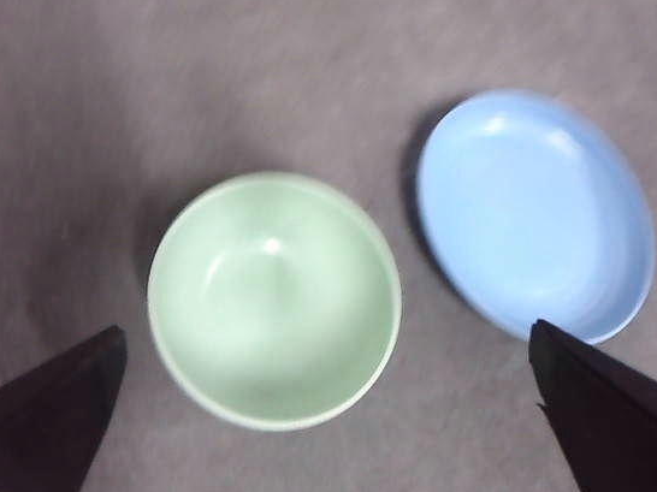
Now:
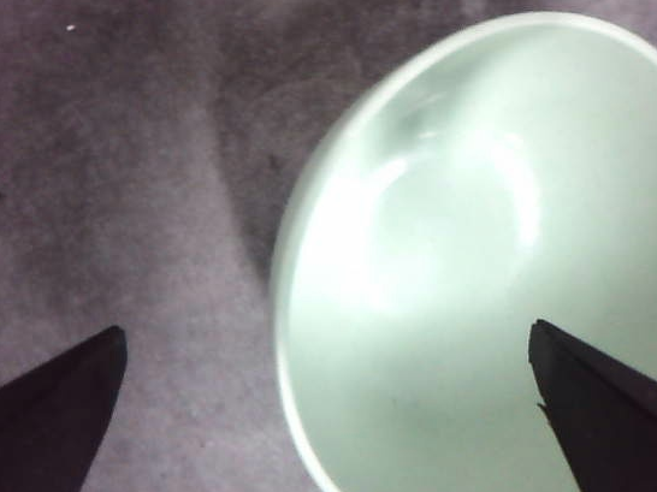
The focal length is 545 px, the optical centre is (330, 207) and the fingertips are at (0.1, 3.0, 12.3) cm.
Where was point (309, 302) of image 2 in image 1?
[188, 336]
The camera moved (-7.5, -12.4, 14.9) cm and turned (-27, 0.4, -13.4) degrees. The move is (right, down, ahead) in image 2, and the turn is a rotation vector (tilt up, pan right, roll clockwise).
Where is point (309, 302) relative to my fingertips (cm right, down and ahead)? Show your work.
Match in image 1: (188, 336)
Lens distortion: small
Corrected for the turn = (188, 336) rotated by (27, -0.4, 13.4) degrees = (186, 38)
Parallax in y = 38 - 302 = -264 px
Pixels from centre = 38 - 207 = -169 px
Depth = (focal length * move down - pixels from centre * move ahead) / parallax = (545 * (-12.4) - (-169) * 14.9) / (-264) = (-6758 - (-2518.1)) / (-264) = -4239.9 / (-264) = 16.1 cm
Right of the camera = (x - centre x) * depth / focal length = (309 - 330) * 16.1 / 545 = -0.6 cm
Down from the camera = (y - centre y) * depth / focal length = (302 - 207) * 16.1 / 545 = 2.8 cm
From the fingertips = (right, down, depth) - fingertips = (-0.6, 2.8, 16.1) - (0.1, 3.0, 12.3) = (-0.7, -0.2, 3.8) cm
Between the fingers? no
